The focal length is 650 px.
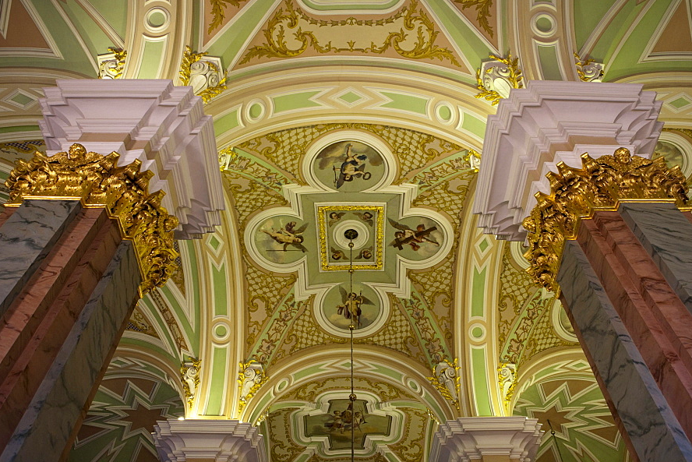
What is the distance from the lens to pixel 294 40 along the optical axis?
707 centimetres

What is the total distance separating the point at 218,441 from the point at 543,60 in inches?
237

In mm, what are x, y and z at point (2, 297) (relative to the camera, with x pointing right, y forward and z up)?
(-1844, 3506, -356)

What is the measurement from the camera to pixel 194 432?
841cm

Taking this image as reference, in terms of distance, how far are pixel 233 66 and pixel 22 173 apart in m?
2.88

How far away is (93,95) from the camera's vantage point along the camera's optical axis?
524 cm

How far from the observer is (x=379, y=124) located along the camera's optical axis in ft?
25.7

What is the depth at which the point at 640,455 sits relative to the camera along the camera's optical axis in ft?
11.9

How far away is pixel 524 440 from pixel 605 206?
464 cm

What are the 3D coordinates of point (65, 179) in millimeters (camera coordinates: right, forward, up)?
(-1975, 4591, 363)

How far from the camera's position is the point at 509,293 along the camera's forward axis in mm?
9754

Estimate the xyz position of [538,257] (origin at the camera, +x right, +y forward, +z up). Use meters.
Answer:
(1.54, 5.23, -0.21)

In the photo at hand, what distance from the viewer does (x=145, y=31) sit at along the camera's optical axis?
6.41 meters

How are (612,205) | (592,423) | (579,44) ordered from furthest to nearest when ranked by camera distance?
(592,423) → (579,44) → (612,205)

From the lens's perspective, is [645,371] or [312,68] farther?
[312,68]

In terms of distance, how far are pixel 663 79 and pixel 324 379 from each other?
7.07 meters

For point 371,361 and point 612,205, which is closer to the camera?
point 612,205

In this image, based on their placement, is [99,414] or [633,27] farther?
[99,414]

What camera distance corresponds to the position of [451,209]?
9.38m

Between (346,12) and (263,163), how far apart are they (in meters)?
2.45

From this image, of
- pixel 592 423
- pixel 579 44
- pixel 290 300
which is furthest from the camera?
pixel 592 423

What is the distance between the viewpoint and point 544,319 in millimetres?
10070

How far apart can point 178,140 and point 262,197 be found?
3842 mm
